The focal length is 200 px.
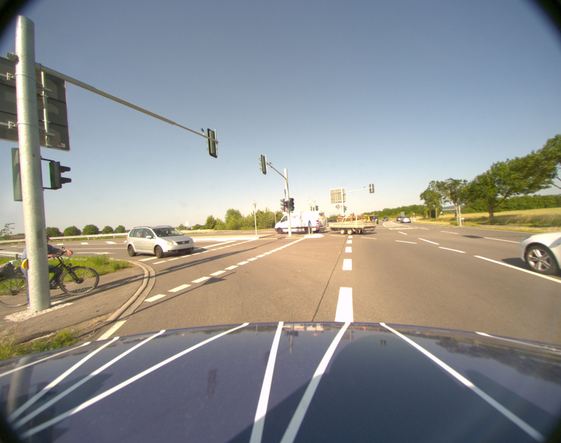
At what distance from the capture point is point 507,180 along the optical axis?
26978mm

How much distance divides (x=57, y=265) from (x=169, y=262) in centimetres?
480

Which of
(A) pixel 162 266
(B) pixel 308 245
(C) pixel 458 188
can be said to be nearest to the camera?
(A) pixel 162 266

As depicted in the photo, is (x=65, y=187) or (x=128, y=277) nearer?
(x=65, y=187)

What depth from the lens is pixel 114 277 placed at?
7.00 m

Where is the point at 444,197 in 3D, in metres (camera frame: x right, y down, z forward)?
(48.85, -7.81, 58.95)

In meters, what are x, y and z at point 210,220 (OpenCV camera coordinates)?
(-17.14, -0.81, 47.23)

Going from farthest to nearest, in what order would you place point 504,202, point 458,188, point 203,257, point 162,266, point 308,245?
point 458,188, point 504,202, point 308,245, point 203,257, point 162,266

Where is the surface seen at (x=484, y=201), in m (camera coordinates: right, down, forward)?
(35.38, -3.83, 34.32)

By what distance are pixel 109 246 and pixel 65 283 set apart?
724 inches

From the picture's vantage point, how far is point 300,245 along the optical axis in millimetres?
12094

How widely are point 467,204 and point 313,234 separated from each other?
152 feet

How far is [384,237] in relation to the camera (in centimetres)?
1423

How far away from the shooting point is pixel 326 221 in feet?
64.4

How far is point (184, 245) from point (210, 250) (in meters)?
2.50

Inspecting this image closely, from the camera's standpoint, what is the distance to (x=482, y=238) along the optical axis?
39.6 feet

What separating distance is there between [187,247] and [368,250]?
358 inches

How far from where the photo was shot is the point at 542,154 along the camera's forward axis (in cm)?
1949

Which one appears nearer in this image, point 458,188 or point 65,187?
point 65,187

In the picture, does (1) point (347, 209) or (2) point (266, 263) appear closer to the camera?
(2) point (266, 263)

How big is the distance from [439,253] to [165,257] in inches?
507

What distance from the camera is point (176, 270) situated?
24.4 ft

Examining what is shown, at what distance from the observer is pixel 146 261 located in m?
9.86
